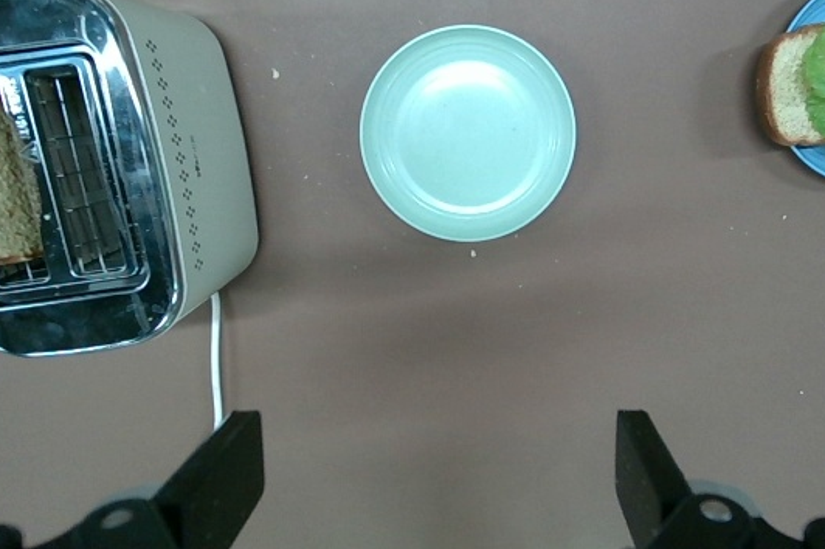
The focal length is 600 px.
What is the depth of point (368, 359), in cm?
61.2
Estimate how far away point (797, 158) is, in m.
0.59
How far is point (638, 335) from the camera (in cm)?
61.5
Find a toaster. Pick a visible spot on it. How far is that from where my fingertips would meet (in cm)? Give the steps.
Where the fingertips would meet: at (441, 422), depth: about 16.4 cm
Toaster: at (113, 89), depth: about 38.4 cm
Forward = object depth - fingertip depth = 38.4 - 16.4 = 22.0 cm
Right of the fingertips: about -22.5 cm
Down from the fingertips: about -13.1 cm
Total distance = sqrt(forward^2 + right^2 + down^2) = sqrt(22.0^2 + (-22.5)^2 + (-13.1)^2) = 34.1 cm
